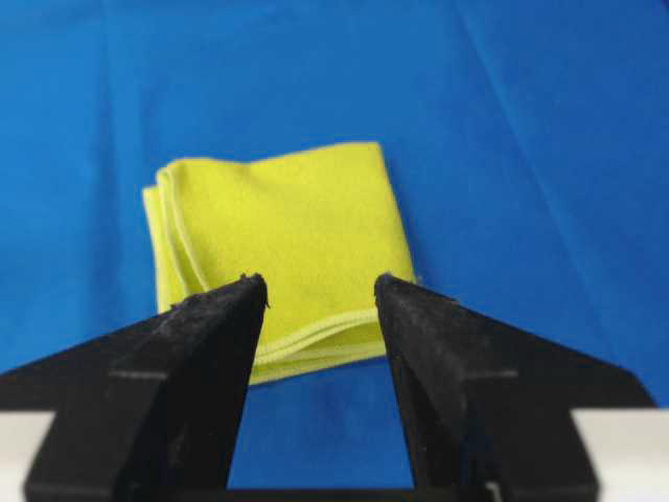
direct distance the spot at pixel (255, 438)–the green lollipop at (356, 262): no green lollipop visible
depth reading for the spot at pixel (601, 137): 47.8cm
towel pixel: (282, 246)
